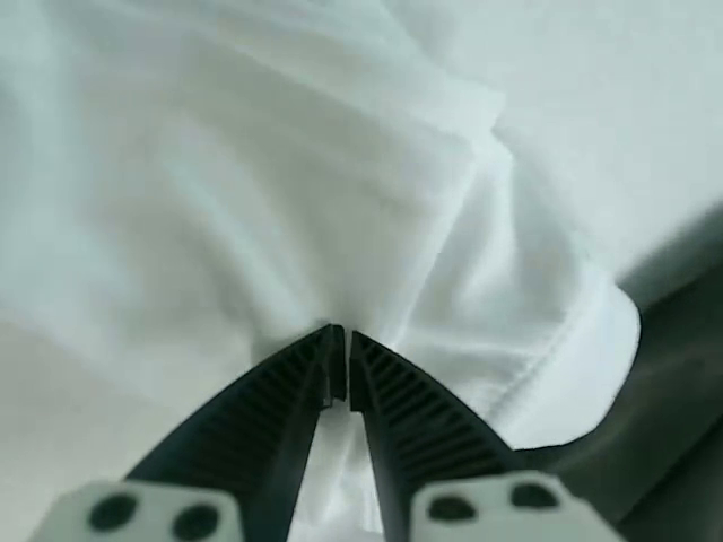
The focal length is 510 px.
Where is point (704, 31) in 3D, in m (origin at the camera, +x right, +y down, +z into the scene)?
(0.083, -0.060, 0.127)

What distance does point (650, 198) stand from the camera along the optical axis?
0.137 meters

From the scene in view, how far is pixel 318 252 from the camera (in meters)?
0.138

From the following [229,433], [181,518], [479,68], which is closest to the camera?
[181,518]

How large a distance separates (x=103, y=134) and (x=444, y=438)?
0.100 metres

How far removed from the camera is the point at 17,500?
0.455 ft

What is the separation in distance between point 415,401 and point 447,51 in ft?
0.266

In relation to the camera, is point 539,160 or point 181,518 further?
point 539,160

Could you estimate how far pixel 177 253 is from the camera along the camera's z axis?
12.6 cm

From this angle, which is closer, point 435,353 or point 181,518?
point 181,518

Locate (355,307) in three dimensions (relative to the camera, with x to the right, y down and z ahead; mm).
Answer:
(-5, 10, 141)

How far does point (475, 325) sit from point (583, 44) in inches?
2.97

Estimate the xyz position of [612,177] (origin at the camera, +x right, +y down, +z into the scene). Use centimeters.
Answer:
(6.3, -2.5, 13.5)

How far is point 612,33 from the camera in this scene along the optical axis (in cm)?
12.4

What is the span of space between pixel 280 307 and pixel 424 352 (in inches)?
1.65

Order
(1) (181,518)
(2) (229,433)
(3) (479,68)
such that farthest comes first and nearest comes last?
(3) (479,68), (2) (229,433), (1) (181,518)

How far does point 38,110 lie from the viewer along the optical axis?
113mm

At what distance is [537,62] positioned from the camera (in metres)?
0.124

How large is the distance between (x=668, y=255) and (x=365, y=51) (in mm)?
99

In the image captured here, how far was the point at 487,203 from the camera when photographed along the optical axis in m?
0.137

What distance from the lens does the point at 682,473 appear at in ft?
0.462

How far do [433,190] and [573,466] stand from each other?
0.277ft
